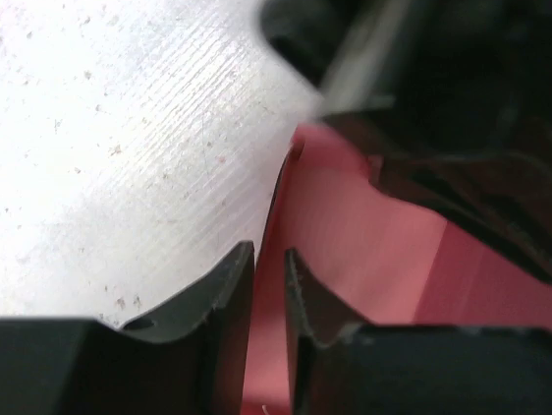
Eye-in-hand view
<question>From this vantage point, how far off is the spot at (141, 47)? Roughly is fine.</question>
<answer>The camera is 0.15 meters from the spot at (141, 47).</answer>
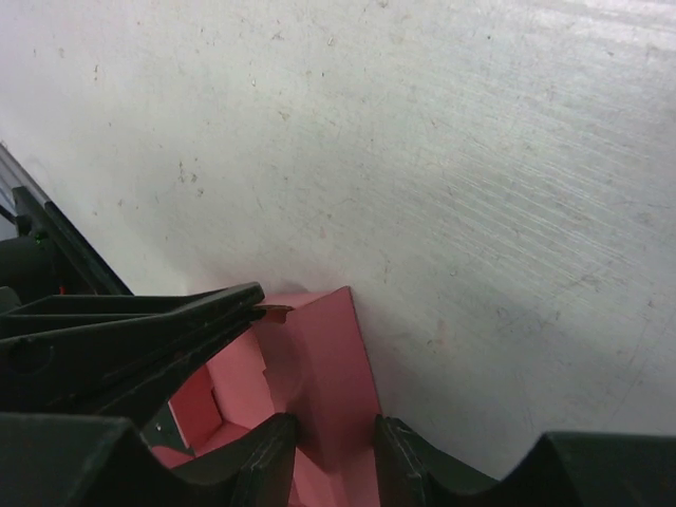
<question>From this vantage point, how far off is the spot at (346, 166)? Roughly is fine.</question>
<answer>The camera is 0.12 meters from the spot at (346, 166).</answer>
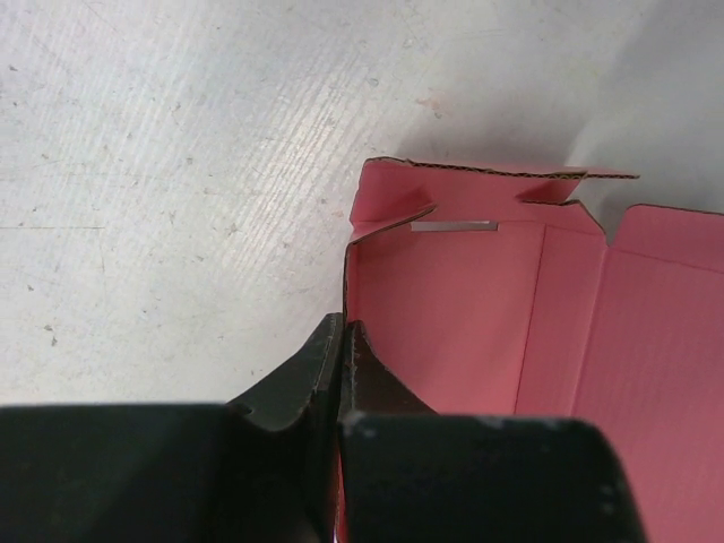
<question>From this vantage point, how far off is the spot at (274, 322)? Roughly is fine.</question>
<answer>The camera is 0.19 meters from the spot at (274, 322).</answer>
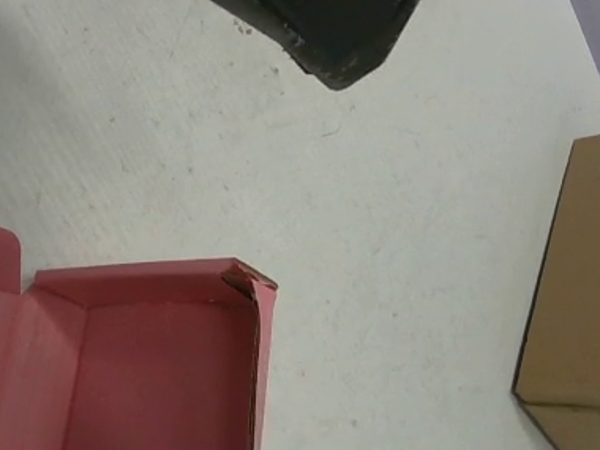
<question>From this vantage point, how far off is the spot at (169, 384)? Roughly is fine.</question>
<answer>The camera is 0.17 meters from the spot at (169, 384).</answer>
